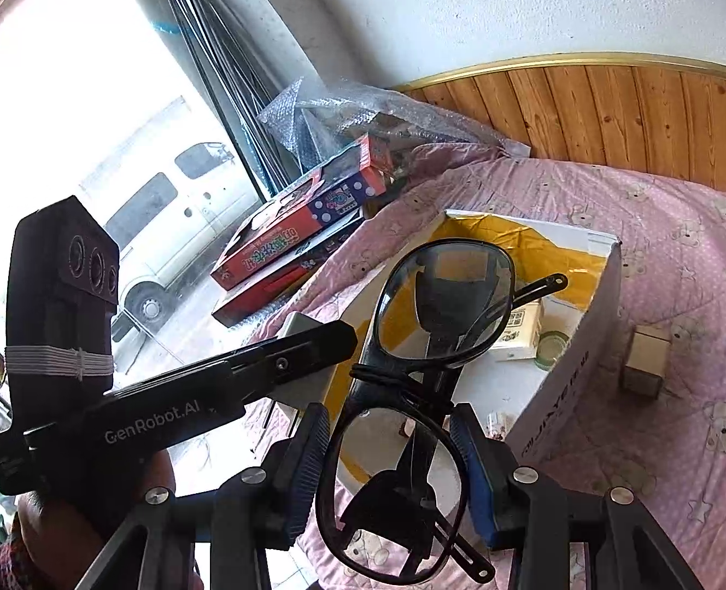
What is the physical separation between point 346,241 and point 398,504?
1.812 ft

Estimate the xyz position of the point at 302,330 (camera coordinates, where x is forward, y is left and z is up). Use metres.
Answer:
(0.152, 0.028, -0.016)

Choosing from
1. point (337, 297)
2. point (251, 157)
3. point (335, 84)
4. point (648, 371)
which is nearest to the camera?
point (648, 371)

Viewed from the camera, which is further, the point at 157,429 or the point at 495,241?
the point at 495,241

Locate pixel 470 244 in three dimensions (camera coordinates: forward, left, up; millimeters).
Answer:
(139, -46, 22)

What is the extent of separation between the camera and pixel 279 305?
2.314 feet

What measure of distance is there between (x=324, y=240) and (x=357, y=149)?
0.940 ft

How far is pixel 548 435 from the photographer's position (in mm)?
227

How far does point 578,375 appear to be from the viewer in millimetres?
232

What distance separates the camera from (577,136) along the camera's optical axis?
519mm

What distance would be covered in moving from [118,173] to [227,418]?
3980 millimetres

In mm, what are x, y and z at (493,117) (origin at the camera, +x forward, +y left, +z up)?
(660, -290, 419)

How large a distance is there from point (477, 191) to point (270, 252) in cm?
46.7

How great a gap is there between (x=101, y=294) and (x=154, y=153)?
13.043 feet

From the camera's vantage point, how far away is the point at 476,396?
1.106 feet

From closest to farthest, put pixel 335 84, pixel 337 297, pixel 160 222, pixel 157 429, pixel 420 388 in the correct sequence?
pixel 157 429
pixel 420 388
pixel 337 297
pixel 335 84
pixel 160 222

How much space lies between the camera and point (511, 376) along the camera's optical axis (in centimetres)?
33.1

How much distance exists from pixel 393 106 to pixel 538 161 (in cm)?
36.0

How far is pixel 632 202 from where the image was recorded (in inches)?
15.89

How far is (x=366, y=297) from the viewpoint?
373 mm

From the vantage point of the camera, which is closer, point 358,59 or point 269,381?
point 269,381

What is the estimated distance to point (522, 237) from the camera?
1.106 ft
